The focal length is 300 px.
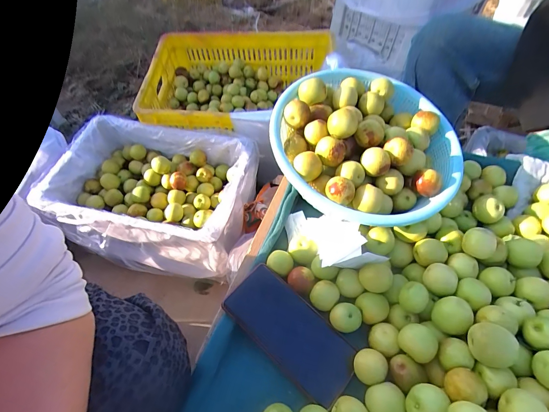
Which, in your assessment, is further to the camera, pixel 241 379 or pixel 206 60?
pixel 206 60

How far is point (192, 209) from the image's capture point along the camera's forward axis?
2.307 feet

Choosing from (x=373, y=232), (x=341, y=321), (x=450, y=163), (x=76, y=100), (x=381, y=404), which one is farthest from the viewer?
(x=76, y=100)

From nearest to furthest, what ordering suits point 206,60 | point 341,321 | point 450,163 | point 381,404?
point 381,404 < point 341,321 < point 450,163 < point 206,60

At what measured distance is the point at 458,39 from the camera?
52.8 cm

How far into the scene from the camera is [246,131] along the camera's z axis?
29.37 inches

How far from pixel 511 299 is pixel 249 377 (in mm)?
303

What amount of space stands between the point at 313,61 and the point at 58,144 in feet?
2.428

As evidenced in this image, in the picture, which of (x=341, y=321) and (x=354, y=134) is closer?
(x=341, y=321)

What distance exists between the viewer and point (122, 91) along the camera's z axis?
1163 millimetres

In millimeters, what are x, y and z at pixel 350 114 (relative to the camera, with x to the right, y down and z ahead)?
(97, -117, 386)

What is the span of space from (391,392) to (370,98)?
375mm

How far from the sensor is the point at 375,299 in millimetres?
365

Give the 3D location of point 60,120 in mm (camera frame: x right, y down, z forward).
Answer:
(-765, -307, 1080)

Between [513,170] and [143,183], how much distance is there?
0.744m

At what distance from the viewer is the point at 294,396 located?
0.321 metres

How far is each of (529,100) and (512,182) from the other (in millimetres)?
277

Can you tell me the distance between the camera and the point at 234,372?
1.096 ft

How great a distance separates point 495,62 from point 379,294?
1.748 ft

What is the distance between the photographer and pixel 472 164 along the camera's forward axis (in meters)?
0.478

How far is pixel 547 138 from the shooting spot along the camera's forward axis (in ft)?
1.865

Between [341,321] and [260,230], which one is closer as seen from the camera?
[341,321]

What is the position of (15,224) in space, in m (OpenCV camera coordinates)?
(-0.215, 0.016, 0.250)
